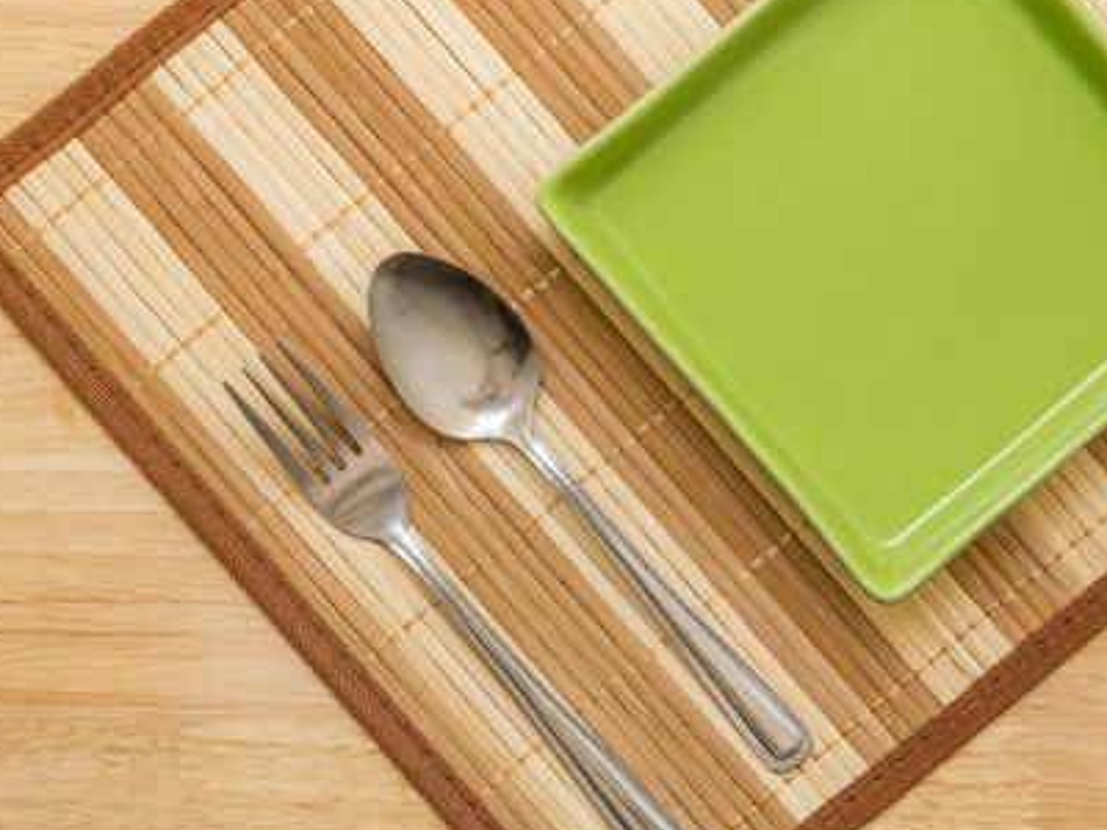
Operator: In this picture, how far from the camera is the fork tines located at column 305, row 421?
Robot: Its depth is about 74.9 cm.
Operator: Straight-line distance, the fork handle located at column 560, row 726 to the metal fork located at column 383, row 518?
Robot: I get 7.8 cm.
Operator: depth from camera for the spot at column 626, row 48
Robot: It's 75.0 cm away.
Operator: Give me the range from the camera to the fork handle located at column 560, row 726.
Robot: Roughly 74.5 cm.
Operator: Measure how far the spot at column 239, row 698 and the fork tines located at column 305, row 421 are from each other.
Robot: Approximately 8.4 cm.
